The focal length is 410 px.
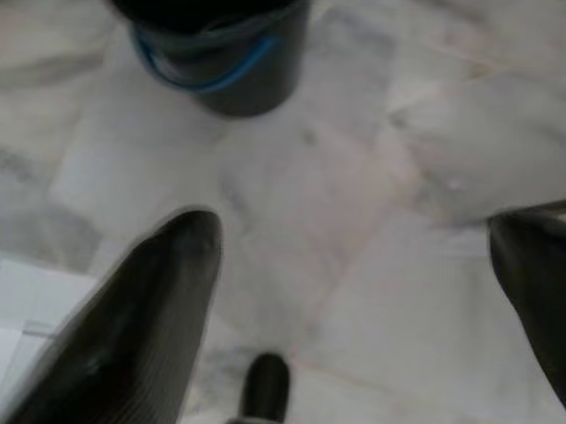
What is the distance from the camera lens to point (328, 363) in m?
0.630

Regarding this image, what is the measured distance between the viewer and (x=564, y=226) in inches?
3.12

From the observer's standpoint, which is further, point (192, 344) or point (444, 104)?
point (444, 104)

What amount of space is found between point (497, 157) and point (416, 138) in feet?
0.553

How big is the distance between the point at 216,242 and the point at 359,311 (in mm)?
578

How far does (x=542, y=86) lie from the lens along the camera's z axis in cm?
79.3

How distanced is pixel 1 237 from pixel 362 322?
0.614 metres

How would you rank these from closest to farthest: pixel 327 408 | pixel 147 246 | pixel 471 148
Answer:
pixel 147 246 < pixel 327 408 < pixel 471 148

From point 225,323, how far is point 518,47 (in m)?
0.773

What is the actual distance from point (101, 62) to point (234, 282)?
1.687 ft

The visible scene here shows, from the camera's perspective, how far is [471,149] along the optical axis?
0.731 m

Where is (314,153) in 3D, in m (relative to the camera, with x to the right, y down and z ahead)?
(0.051, -0.101, 0.688)

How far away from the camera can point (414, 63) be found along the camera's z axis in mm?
756

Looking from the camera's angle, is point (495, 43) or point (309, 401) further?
point (495, 43)

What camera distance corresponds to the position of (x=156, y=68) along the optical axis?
21.20 inches

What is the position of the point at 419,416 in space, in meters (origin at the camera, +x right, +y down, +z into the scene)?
(0.203, 0.304, 0.616)

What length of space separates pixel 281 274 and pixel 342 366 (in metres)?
0.167

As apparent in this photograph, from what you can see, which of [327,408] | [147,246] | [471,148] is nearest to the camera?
[147,246]

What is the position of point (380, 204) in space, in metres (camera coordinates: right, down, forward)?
(0.158, -0.013, 0.668)

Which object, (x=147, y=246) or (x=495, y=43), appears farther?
(x=495, y=43)

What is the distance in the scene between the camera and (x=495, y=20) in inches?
31.32

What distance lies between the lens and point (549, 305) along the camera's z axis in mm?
77

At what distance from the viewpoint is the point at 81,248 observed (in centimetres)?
69.5
